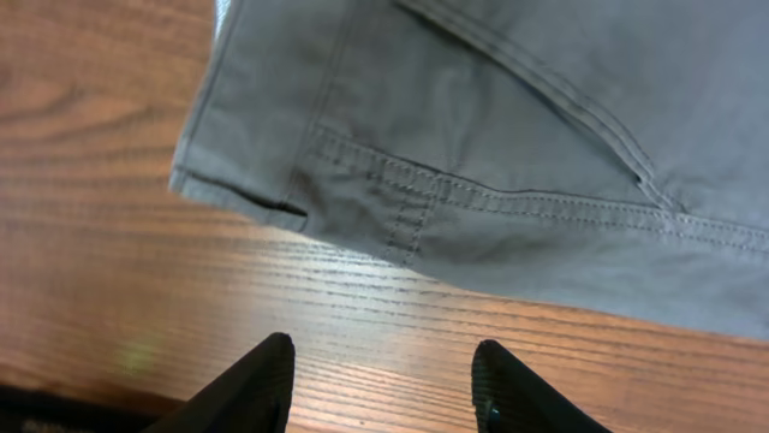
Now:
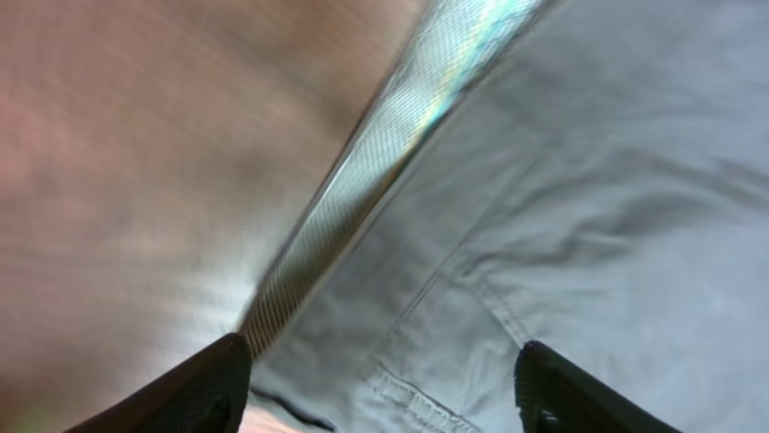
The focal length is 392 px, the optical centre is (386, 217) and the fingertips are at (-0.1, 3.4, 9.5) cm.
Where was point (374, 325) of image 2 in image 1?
[301, 82]
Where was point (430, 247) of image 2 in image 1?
out of view
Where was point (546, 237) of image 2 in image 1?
out of view
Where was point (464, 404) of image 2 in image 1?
[447, 157]
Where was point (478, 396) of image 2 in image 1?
[459, 140]
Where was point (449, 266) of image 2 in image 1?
out of view
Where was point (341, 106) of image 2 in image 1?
out of view
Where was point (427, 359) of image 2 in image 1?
[380, 111]
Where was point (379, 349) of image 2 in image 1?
[318, 112]
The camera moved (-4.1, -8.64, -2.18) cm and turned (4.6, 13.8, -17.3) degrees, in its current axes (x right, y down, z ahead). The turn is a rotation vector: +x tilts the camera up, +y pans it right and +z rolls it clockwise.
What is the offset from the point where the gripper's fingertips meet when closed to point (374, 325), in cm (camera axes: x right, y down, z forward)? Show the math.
Same point in image 1: (301, 82)
Lens distortion: small
Without the rotation = (301, 82) rotated by (-4.6, -13.8, 17.3) degrees = (243, 73)
Disparity in y = 73 - 325 = -252 px
Pixels from centre = 73 - 217 = -144 px
Depth = (focal length * move down - pixels from centre * move ahead) / disparity = (392 * (-8.64) - (-144) * (-2.18)) / (-252) = (-3386.88 - 313.92) / (-252) = -3700.8 / (-252) = 14.7 cm
Right of the camera = (x - centre x) * depth / focal length = (374 - 386) * 14.7 / 392 = -0.4 cm
Down from the camera = (y - centre y) * depth / focal length = (325 - 217) * 14.7 / 392 = 4.0 cm
From the fingertips = (right, down, depth) - fingertips = (-0.4, 4.0, 14.7) - (-0.1, 3.4, 9.5) = (-0.3, 0.6, 5.2) cm
If I closed now, would that point be between the fingertips? no
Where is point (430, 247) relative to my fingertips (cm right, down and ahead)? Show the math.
Same point in image 1: out of view, so can't triangulate
Depth by eye: about 14.7 cm
Right of the camera = (x - centre x) * depth / focal length = (430 - 386) * 14.7 / 392 = 1.6 cm
Down from the camera = (y - centre y) * depth / focal length = (247 - 217) * 14.7 / 392 = 1.1 cm
From the fingertips = (right, down, depth) - fingertips = (1.6, 1.1, 14.7) - (-0.1, 3.4, 9.5) = (1.7, -2.3, 5.2) cm
If I closed now, would that point be between the fingertips? no
